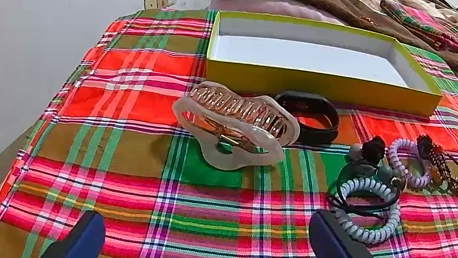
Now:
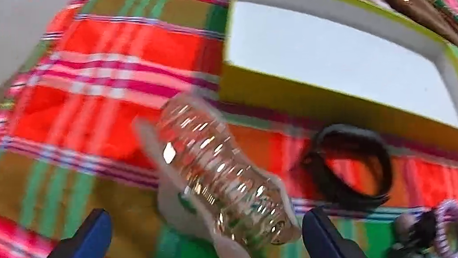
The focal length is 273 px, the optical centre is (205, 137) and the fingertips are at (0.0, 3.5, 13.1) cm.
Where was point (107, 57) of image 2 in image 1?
[129, 70]
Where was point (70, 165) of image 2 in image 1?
[105, 125]
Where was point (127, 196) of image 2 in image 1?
[146, 139]
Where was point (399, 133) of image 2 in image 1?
[347, 99]
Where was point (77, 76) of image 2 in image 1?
[108, 81]
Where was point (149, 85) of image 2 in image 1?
[159, 82]
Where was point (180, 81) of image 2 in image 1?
[180, 81]
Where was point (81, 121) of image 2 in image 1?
[113, 102]
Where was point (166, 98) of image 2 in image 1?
[171, 89]
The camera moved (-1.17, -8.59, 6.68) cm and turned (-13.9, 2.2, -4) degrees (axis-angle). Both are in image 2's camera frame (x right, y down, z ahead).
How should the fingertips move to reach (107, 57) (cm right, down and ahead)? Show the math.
In image 1: (129, 70)
Lens distortion: large, but it has little effect on this depth
With the camera's turn undone = (129, 70) rotated by (13.9, -2.2, 4) degrees = (117, -14)
Disparity in y = -14 − 57 = -71 px
Pixels from centre = -14 − 137 = -151 px
Depth = (focal length × move down − pixels from centre × move ahead) / disparity = (273 × (-8.59) − (-151) × 6.68) / (-71) = (-2345.07 − (-1008.68)) / (-71) = -1336.39 / (-71) = 18.8 cm
Right of the camera ≈ -7.3 cm
Down from the camera ≈ -5.9 cm
From the fingertips = (right, down, depth) − fingertips = (-7.3, -5.9, 18.8) − (0.0, 3.5, 13.1) = (-7.3, -9.4, 5.7) cm
If I closed now, would that point be between the fingertips? no
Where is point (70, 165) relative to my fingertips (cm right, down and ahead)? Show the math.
In image 1: (105, 125)
Lens distortion: large, but it has little effect on this depth
With the camera's turn undone = (105, 125) rotated by (13.9, -2.2, 4) degrees = (92, 48)
Disparity in y = 48 − 165 = -117 px
Pixels from centre = 48 − 137 = -89 px
Depth = (focal length × move down − pixels from centre × move ahead) / disparity = (273 × (-8.59) − (-89) × 6.68) / (-117) = (-2345.07 − (-594.52)) / (-117) = -1750.55 / (-117) = 15.0 cm
Right of the camera ≈ -8.1 cm
Down from the camera ≈ 1.7 cm
From the fingertips = (right, down, depth) − fingertips = (-8.1, 1.7, 15.0) − (0.0, 3.5, 13.1) = (-8.1, -1.8, 1.9) cm
If I closed now, would that point be between the fingertips? no
